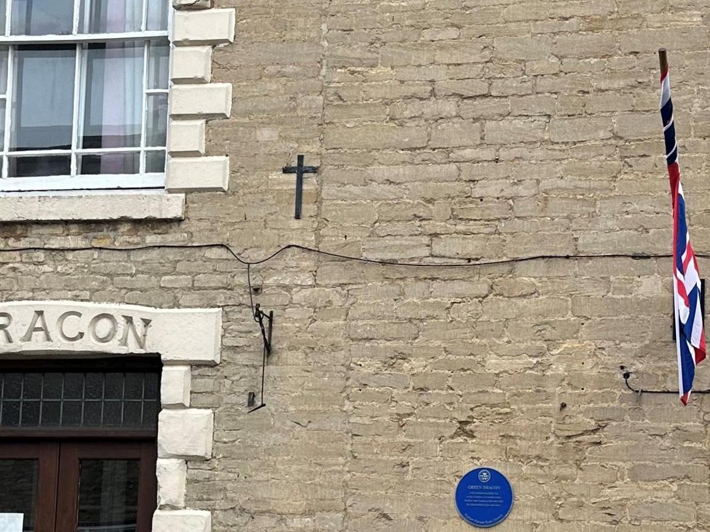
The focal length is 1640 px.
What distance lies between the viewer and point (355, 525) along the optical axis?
8.28 m

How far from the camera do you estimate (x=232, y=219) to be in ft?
28.5

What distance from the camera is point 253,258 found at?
28.3 ft

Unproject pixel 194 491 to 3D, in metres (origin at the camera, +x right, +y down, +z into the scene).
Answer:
(-0.83, 1.17, 8.48)

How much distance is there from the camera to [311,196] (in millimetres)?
8629

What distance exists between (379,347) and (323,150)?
1.10 metres

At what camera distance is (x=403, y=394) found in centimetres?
833

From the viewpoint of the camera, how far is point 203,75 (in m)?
8.86

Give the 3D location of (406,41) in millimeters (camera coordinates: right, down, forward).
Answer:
(275, -1187, 8681)

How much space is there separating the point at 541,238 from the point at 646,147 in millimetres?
699

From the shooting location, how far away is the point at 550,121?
330 inches

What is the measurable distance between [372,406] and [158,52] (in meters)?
2.42

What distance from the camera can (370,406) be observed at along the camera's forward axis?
8.35 metres

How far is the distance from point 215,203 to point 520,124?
1.66 meters

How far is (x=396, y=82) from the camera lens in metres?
8.65

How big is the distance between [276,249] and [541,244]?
1.40 metres

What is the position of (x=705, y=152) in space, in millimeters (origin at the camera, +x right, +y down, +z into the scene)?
(1744, -563, 8110)

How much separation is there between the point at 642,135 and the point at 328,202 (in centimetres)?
166
